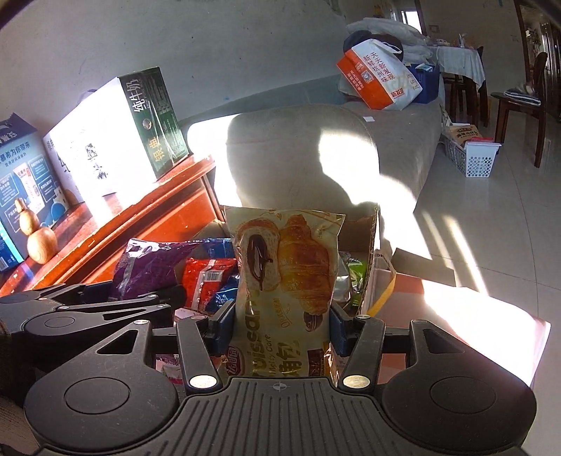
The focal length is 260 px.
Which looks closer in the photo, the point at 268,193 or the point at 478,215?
the point at 268,193

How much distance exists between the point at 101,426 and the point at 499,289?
905 millimetres

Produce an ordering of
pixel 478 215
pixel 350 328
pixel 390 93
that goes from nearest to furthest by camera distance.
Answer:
pixel 350 328 < pixel 478 215 < pixel 390 93

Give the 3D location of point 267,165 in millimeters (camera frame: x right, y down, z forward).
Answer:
(-21, -123, 401)

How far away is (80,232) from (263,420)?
426 mm

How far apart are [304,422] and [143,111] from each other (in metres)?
0.466

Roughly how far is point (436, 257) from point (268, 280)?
84.2 cm

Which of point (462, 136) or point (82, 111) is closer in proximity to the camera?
point (82, 111)

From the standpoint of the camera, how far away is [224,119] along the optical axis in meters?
0.421

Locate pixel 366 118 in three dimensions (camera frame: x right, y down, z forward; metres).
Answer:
(0.364, -0.531, 0.980)

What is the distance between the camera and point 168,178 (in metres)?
0.401

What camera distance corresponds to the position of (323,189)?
14.73 inches

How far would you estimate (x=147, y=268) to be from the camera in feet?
0.622

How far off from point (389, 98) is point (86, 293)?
1250mm

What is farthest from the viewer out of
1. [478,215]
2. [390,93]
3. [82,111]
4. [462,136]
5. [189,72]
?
[462,136]

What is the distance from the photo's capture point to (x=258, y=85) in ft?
3.300

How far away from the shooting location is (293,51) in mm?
1113

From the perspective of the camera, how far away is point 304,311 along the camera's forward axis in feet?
0.368

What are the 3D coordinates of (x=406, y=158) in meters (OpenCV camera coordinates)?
(0.336, -0.227, 0.620)

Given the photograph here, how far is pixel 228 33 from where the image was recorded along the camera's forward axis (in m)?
0.805

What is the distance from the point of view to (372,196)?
35.1 centimetres

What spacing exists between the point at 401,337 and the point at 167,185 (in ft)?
1.352

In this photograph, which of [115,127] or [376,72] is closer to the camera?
[115,127]
